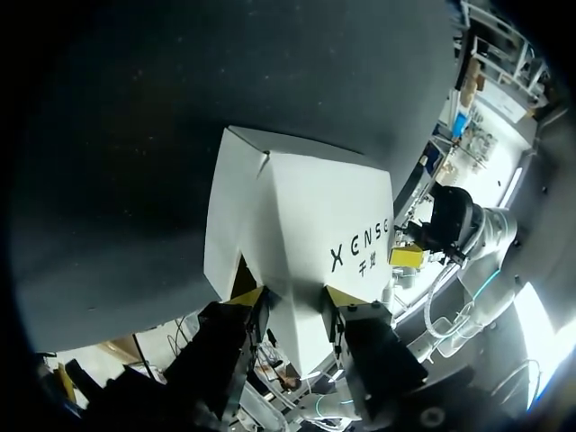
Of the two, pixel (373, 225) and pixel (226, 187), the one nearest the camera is pixel (226, 187).
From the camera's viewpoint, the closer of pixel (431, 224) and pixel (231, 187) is pixel (231, 187).
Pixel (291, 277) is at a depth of 3.8 in.
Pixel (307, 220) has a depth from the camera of 4.0 in.
